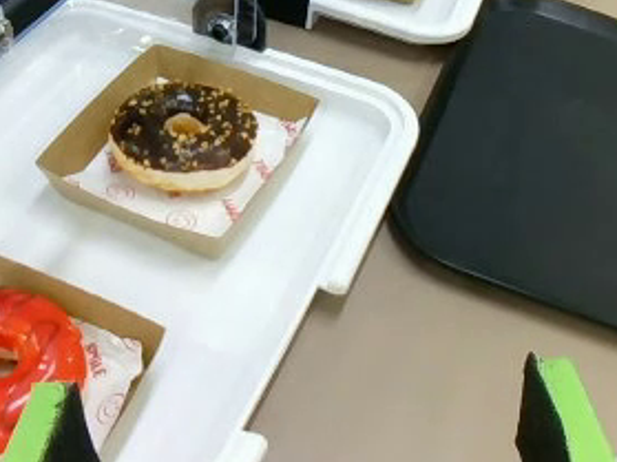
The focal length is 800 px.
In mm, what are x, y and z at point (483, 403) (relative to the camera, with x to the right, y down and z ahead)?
(96, 95, 426)

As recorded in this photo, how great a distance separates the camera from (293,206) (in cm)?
49.8

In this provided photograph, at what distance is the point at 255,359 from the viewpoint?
16.71 inches

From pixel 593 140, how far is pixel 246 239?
0.28m

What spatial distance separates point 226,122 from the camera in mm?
505

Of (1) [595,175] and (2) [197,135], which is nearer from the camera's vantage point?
(2) [197,135]

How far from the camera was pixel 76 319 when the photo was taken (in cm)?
40.8

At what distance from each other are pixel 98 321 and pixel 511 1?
1.519 ft

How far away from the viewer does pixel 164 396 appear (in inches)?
15.94

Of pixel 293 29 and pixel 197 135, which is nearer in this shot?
pixel 197 135

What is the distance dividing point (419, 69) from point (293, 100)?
0.12 m

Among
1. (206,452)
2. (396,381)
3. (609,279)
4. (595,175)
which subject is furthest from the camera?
(595,175)

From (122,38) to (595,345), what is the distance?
1.314 feet

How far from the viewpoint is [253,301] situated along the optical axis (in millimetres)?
450

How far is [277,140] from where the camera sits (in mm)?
525

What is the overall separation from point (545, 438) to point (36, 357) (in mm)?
302

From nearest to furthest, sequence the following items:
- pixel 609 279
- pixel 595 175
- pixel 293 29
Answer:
pixel 609 279 < pixel 595 175 < pixel 293 29

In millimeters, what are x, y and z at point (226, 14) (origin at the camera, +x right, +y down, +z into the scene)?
(-59, -157, 567)

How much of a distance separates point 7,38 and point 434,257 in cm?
28.7

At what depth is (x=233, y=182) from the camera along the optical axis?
1.625ft

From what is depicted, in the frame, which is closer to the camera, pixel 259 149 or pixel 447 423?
pixel 447 423

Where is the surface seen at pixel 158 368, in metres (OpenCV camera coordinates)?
(-0.078, 0.073, 0.415)

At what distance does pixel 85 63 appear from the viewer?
567mm
